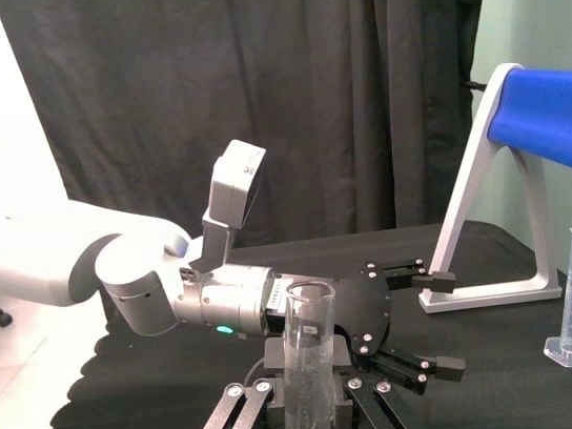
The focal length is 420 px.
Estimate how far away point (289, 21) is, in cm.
105.8
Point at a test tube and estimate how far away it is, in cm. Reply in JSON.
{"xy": [310, 300], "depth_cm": 14.2}
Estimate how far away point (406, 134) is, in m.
0.80
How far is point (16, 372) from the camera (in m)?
1.60
